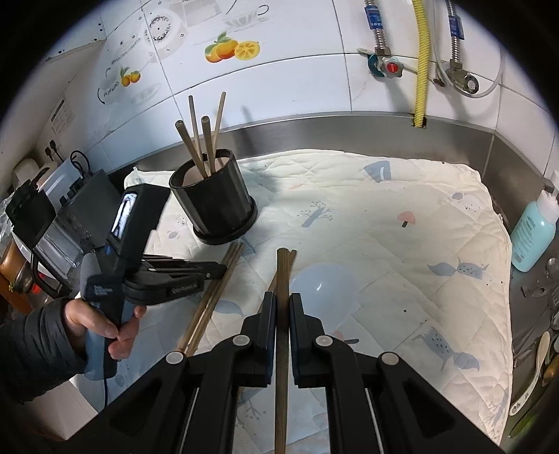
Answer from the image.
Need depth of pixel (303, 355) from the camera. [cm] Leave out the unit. 7
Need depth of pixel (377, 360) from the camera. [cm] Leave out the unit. 6
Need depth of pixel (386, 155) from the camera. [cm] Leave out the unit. 33
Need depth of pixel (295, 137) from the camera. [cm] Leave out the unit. 35
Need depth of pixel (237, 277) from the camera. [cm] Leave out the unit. 27
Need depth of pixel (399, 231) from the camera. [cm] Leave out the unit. 26
